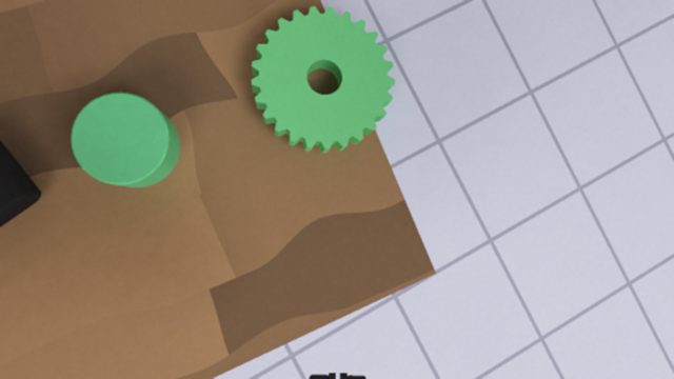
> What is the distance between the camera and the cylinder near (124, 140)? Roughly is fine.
17 cm.
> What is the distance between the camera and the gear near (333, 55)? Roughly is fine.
19 cm.
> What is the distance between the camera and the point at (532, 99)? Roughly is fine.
22 cm.
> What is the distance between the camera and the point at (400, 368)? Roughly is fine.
21 cm.
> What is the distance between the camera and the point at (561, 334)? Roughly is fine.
22 cm.
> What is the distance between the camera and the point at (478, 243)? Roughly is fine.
21 cm.
